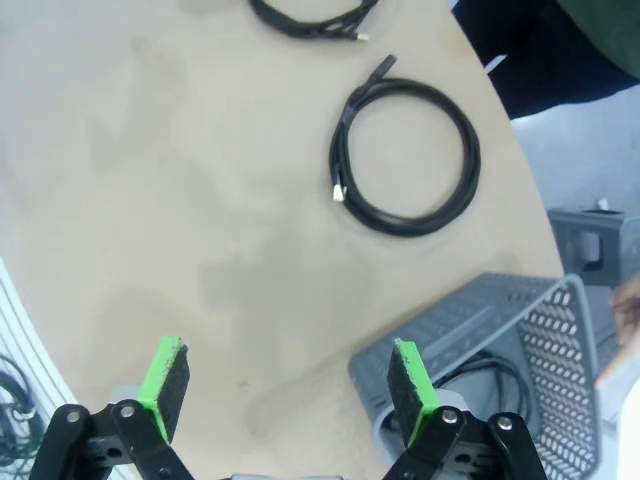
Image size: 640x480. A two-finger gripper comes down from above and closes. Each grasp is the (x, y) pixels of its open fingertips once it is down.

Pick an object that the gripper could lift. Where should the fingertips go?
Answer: [[427, 200], [442, 239]]

